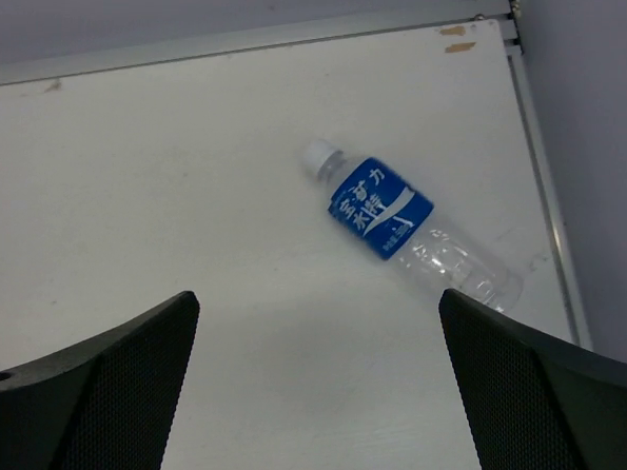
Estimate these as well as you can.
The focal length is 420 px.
- Which has more distance from the camera: pixel [377, 162] or pixel [115, 62]?
= pixel [115, 62]
- Which has more distance from the camera: pixel [215, 40] or pixel [602, 63]?
= pixel [215, 40]
- Give me the depth of the table @ [398, 318]. Use meters. Just the number.
= 0.375
- Taking depth into account, what's the distance between the table @ [398, 318] and pixel [115, 62], in meters? Just the number.
= 0.371
- Is pixel [0, 302] nearer than 0.7 m to the camera or not? Yes or no?
= Yes.
- Is pixel [57, 215] out past 0.8 m from the camera? Yes or no?
= No.
